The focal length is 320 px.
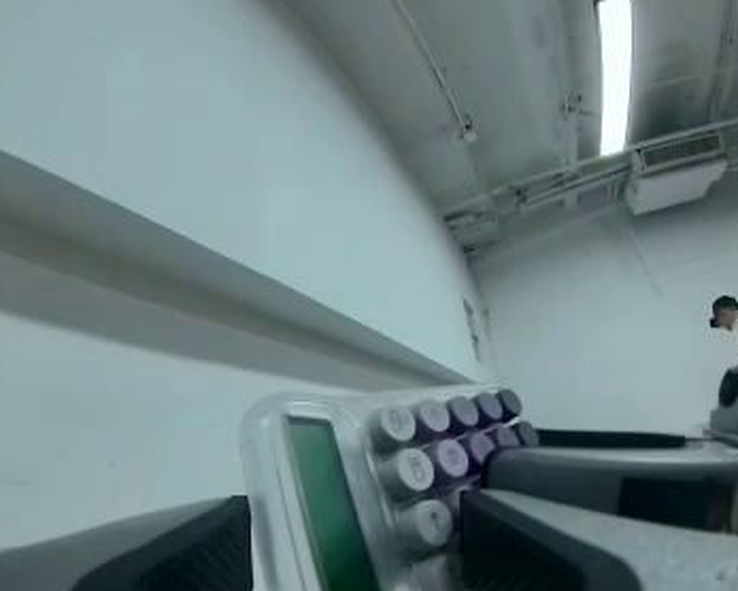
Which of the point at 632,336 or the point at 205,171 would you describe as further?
the point at 632,336

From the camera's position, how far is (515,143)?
2.458 meters

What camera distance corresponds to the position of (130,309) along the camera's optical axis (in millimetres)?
499

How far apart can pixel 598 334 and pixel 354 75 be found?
2961 mm

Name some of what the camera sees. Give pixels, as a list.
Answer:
- calculator (356, 528)

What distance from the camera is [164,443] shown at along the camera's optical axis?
0.469 m

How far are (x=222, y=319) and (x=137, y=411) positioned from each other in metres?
0.280

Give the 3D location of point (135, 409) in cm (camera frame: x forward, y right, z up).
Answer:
(44.6, -39.8, -18.7)

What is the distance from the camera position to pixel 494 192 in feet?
8.496

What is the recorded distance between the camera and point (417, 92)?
6.087ft

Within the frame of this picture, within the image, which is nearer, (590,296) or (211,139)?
(211,139)

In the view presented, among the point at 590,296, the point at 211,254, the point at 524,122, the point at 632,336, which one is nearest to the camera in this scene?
the point at 211,254

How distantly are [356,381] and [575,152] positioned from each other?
2682mm

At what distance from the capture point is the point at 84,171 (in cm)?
34.5

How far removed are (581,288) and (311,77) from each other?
9.862 ft

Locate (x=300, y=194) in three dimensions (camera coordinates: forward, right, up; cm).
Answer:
(85.4, -18.3, 27.9)

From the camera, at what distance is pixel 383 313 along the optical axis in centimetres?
107.4

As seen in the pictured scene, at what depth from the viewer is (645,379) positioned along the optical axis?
7.776ft
